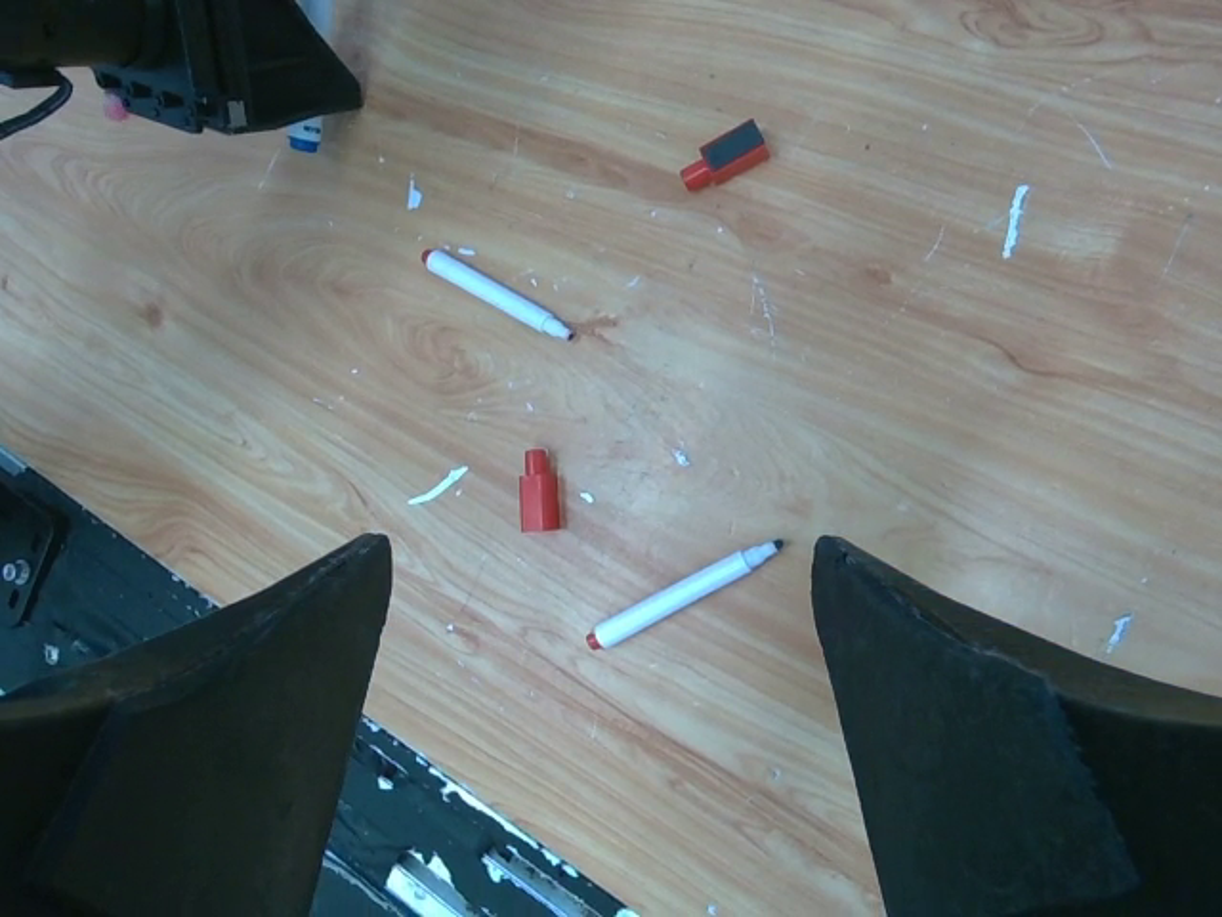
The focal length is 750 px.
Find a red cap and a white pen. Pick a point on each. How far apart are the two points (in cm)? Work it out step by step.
Red cap: pixel (537, 486), depth ≈ 30.3 cm
White pen: pixel (732, 568), depth ≈ 27.7 cm
Offset in the image plane ≈ 8.0 cm
Depth offset = 30.3 - 27.7 = 2.6 cm
Straight-line distance = √(offset in the image plane² + depth offset²) = √(8.0² + 2.6²) = 8.4 cm
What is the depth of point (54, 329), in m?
0.432
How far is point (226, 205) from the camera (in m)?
0.390
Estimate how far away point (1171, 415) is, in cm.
23.8
